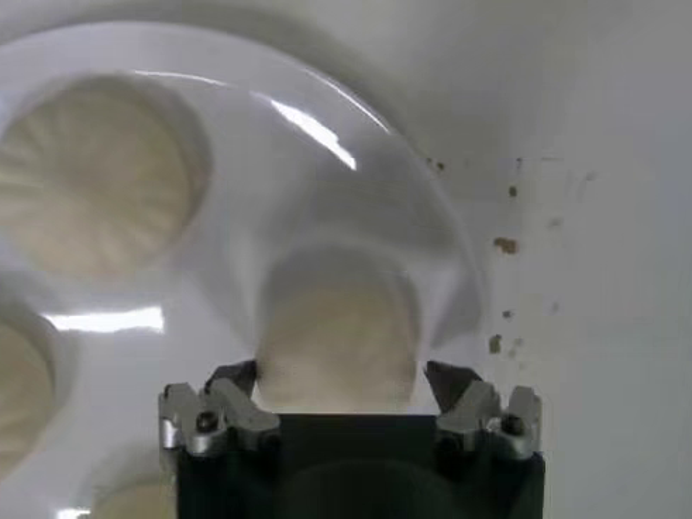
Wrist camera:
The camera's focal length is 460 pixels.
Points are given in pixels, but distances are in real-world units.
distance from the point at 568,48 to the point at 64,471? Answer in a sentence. The distance is about 345 mm.
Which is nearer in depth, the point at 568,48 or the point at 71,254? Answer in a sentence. The point at 71,254 is closer to the camera.
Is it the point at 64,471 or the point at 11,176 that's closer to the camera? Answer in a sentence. The point at 11,176 is closer.
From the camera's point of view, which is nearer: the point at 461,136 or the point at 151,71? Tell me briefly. The point at 151,71.
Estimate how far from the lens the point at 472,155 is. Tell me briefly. 251 mm, roughly.
